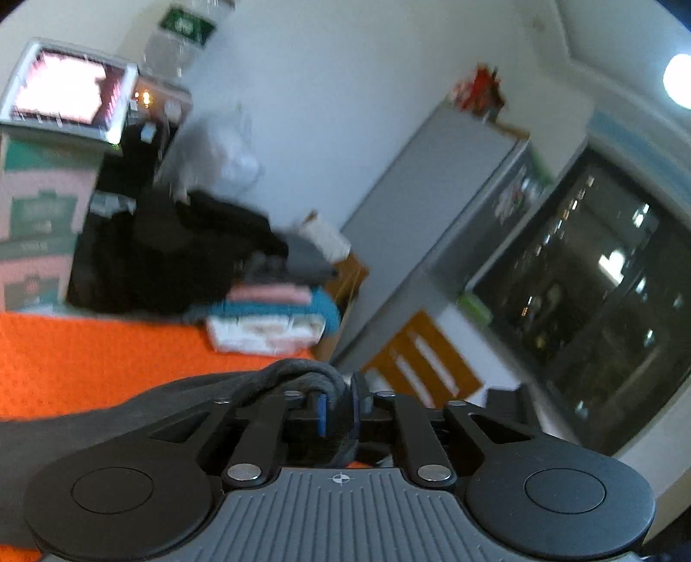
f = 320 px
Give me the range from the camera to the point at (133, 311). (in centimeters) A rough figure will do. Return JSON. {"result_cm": 47}
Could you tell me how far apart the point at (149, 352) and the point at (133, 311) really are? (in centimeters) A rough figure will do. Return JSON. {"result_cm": 9}
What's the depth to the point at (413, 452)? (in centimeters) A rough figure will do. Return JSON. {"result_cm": 7}
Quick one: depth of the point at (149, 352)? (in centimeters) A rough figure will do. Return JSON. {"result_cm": 44}
